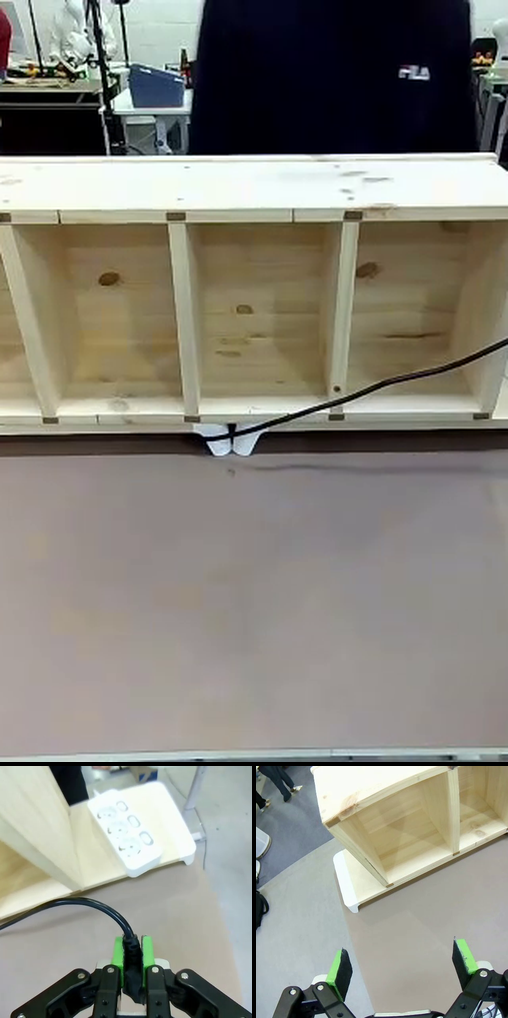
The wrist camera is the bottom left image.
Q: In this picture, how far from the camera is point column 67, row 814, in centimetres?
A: Roughly 35.9 centimetres.
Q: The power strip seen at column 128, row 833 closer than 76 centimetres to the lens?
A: Yes.
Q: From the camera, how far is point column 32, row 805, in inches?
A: Roughly 6.9 inches.
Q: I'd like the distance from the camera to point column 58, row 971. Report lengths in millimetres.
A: Roughly 362 millimetres.
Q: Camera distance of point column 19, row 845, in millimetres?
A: Roughly 150 millimetres.
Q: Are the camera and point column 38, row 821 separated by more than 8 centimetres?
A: Yes.
